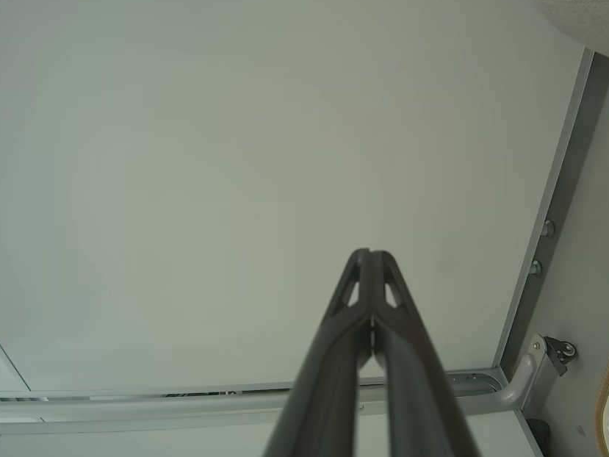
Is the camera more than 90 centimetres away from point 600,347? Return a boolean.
False

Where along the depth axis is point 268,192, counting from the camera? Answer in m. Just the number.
0.662

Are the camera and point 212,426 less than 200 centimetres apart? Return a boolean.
True

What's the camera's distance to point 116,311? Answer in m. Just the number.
0.797

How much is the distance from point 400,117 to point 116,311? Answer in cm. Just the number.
68.4

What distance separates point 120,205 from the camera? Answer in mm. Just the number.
677

